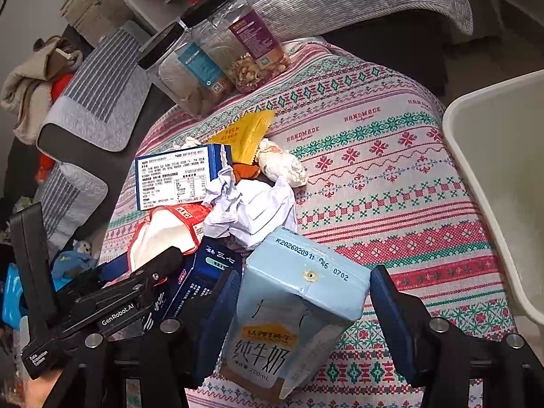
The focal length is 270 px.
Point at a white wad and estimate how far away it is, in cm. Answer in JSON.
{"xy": [281, 164], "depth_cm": 25.9}
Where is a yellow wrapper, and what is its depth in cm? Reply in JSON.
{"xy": [244, 133], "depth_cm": 28.5}
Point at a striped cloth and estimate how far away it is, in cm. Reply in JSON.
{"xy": [372, 190], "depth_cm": 23.4}
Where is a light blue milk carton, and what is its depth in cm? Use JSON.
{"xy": [298, 306], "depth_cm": 10.7}
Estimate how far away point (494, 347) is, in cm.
6.3
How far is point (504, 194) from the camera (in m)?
0.332
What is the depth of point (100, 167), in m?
0.750
